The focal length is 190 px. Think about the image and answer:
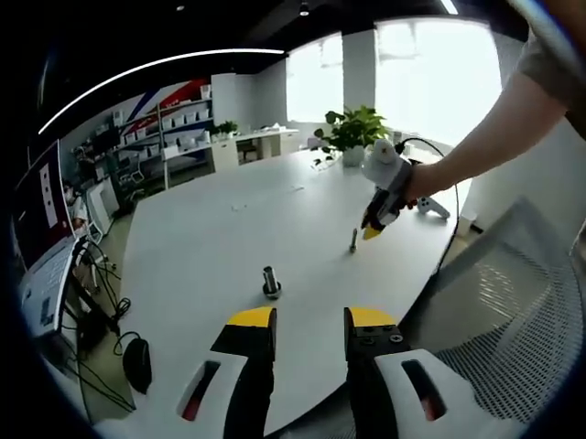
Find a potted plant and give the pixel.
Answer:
(352, 128)

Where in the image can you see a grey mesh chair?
(513, 320)

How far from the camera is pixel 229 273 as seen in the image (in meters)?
0.392

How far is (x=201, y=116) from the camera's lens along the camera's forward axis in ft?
13.135

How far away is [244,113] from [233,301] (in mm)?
5844

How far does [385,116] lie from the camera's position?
2295 mm

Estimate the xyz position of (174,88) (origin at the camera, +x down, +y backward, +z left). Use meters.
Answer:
(-3.708, -3.407, 3.634)

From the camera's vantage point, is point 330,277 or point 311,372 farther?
point 330,277

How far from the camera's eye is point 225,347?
0.063 m

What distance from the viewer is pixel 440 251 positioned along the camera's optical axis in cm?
42.3

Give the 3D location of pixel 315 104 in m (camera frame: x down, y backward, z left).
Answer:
(-2.396, -3.409, -0.176)

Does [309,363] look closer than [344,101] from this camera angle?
Yes

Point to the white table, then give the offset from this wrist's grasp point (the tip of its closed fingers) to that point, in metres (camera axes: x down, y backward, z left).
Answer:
[201,247], offset (0.015, -0.346, 0.282)

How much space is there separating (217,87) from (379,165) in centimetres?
583.1

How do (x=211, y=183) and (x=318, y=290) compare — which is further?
(x=211, y=183)

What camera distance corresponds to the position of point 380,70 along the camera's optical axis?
78.57 inches

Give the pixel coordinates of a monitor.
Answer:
[41, 238]

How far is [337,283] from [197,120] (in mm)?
5477

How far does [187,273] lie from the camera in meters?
0.384

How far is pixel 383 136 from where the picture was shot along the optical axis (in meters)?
0.992

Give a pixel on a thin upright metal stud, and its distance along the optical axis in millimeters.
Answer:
(353, 240), 439 millimeters

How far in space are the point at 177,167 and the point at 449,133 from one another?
17.901 ft
